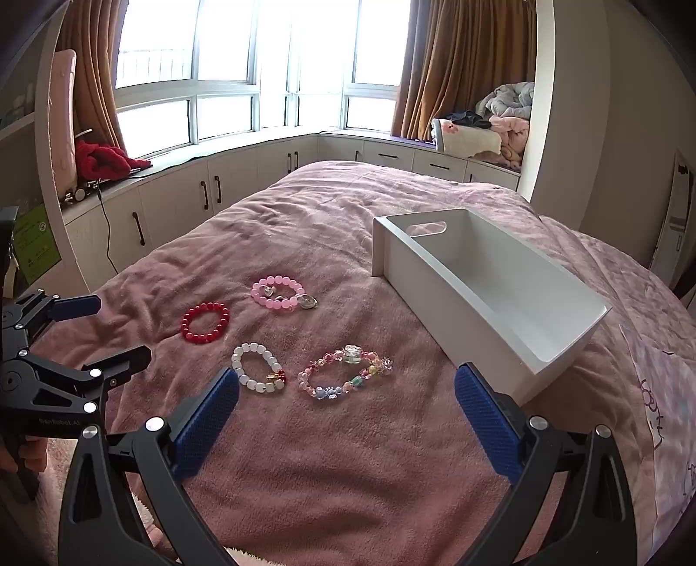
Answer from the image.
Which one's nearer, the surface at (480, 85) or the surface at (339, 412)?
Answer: surface at (339, 412)
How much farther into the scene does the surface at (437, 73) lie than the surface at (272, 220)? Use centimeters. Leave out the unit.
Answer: 93.7
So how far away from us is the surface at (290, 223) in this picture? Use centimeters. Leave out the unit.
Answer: 52.0
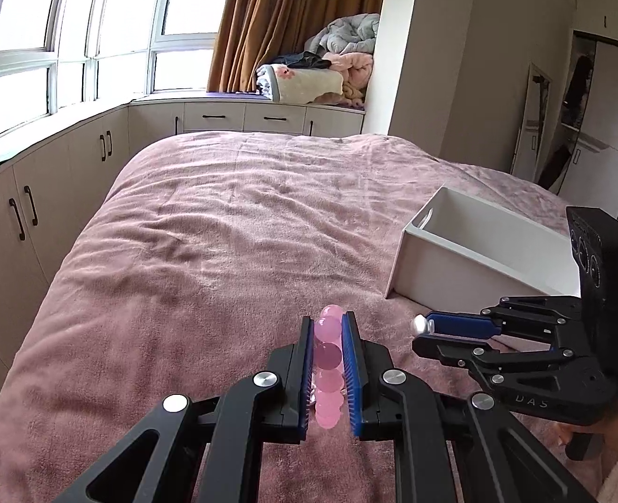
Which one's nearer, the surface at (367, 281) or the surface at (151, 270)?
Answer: surface at (151, 270)
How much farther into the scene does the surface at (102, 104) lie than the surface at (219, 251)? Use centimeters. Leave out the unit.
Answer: 93.4
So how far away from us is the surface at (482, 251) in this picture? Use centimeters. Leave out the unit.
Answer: 40.0
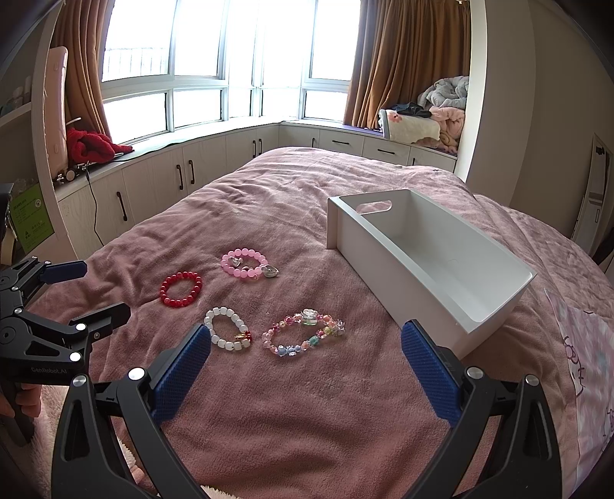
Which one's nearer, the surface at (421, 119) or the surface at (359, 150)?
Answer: surface at (421, 119)
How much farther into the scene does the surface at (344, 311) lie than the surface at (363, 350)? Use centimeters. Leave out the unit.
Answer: 5.0
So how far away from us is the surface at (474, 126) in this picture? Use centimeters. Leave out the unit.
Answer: 103.3
